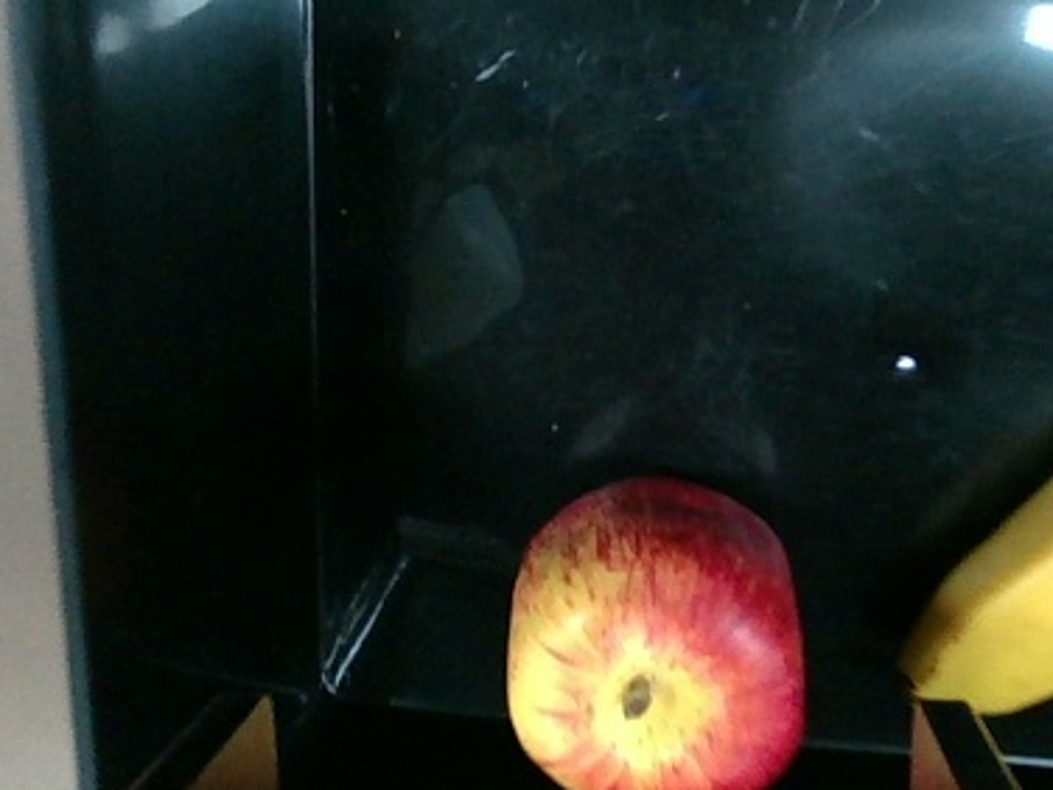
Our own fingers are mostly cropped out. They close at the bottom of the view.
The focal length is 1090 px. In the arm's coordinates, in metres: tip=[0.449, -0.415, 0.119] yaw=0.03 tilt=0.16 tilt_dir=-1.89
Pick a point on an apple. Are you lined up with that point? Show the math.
Apple: at (656, 628)
Where the gripper would land: (627, 575)
Offset right in the picture ≈ 0.006 m
Offset up in the picture ≈ -0.010 m
Picture right, in the arm's axes = (cos(yaw), sin(yaw)) = (cos(0.03), sin(0.03)) = (1.000, 0.030)
Picture up, in the arm's axes = (-sin(yaw), cos(yaw)) = (-0.030, 1.000)
Move = offset right * picture right + offset up * picture up = 0.006 * (1.000, 0.030) + (-0.010) * (-0.030, 1.000) = (0.006, -0.010) m
Goal = tip + move = (0.449, -0.415) + (0.006, -0.010) = (0.455, -0.425) m
Length of the move = sqrt(0.006^2 + (-0.010)^2) = 0.012 m
Lined up (within 0.02 m)? 0.012 < 0.02, so yes
